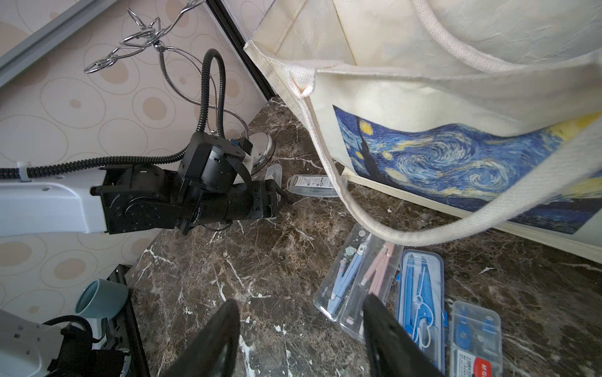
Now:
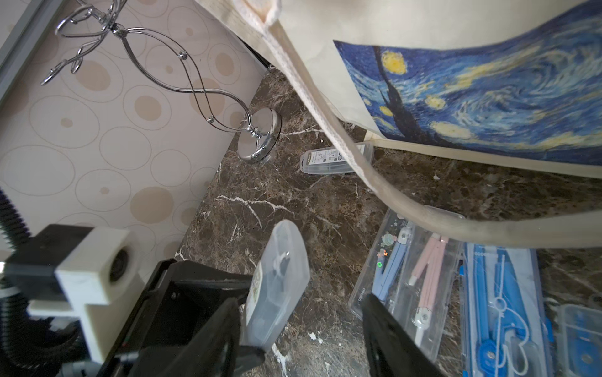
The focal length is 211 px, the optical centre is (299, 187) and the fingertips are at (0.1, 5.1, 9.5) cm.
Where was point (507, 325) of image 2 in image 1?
[422, 315]
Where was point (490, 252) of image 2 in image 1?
[417, 265]
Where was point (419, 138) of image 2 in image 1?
[379, 177]
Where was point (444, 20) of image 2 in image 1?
[390, 115]
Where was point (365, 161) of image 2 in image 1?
[345, 190]
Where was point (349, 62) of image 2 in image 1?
[340, 120]
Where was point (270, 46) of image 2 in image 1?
[301, 105]
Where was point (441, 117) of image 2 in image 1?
[390, 165]
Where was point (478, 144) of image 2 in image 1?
[412, 187]
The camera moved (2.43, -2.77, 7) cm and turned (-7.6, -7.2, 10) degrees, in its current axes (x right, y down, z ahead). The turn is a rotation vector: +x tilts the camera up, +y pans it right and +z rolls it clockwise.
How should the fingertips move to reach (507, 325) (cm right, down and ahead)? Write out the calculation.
In image 1: (422, 315)
Lens distortion: small
Without the rotation = (422, 315) rotated by (7.6, 7.2, -10) degrees = (470, 263)
Disparity in y = 263 - 325 = -62 px
Pixels from centre = 263 - 187 = 76 px
Depth = (focal length * move down - pixels from centre * move ahead) / disparity = (211 * (-2.77) - 76 * 7) / (-62) = (-584.47 - 532) / (-62) = -1116.47 / (-62) = 18.0 cm
Right of the camera ~ 17.9 cm
Down from the camera ~ 11.0 cm
From the fingertips = (right, down, depth) - fingertips = (17.9, 11.0, 18.0) - (0.1, 5.1, 9.5) = (17.8, 5.9, 8.5) cm
Is that point where the fingertips would close? no
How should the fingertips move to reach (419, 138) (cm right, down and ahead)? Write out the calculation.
In image 1: (379, 177)
Lens distortion: small
Without the rotation = (379, 177) rotated by (7.6, 7.2, -10) degrees = (407, 130)
Disparity in x = 407 - 419 = -12 px
Pixels from centre = 407 - 299 = 108 px
Depth = (focal length * move right - pixels from centre * move ahead) / disparity = (211 * 2.43 - 108 * 7) / (-12) = (512.73 - 756) / (-12) = -243.27 / (-12) = 20.3 cm
Right of the camera ~ 11.6 cm
Down from the camera ~ -4.4 cm
From the fingertips = (right, down, depth) - fingertips = (11.6, -4.4, 20.3) - (0.1, 5.1, 9.5) = (11.5, -9.5, 10.8) cm
Is that point where the fingertips would close? no
